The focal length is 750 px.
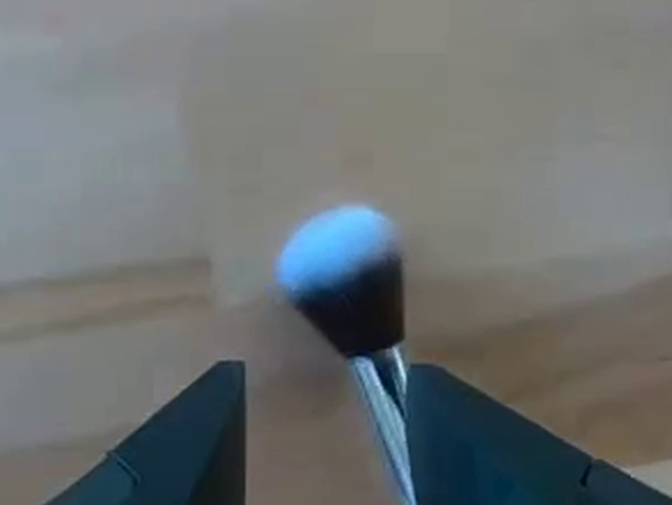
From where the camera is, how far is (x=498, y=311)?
0.144 meters

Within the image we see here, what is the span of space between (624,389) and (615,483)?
3.24 inches

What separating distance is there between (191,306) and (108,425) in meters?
0.029

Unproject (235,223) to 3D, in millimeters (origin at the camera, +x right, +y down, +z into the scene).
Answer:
(-19, -5, 136)

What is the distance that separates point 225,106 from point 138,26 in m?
0.020

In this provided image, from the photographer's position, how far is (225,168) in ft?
0.439

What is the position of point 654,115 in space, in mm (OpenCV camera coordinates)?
(58, -25, 141)

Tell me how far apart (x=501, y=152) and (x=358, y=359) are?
46mm

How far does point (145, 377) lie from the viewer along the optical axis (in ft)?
0.453

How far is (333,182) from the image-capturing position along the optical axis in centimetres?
13.6

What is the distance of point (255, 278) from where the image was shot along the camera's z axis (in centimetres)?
13.8

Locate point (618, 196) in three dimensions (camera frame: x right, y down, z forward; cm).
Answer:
(5.2, -1.0, 14.3)

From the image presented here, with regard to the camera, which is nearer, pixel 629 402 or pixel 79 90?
pixel 79 90

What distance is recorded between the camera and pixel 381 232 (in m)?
0.138

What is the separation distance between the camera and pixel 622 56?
0.455 ft

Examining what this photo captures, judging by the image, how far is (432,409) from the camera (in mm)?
92

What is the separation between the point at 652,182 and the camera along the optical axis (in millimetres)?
143

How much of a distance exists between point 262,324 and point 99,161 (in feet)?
0.138

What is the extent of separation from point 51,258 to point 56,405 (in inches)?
1.12
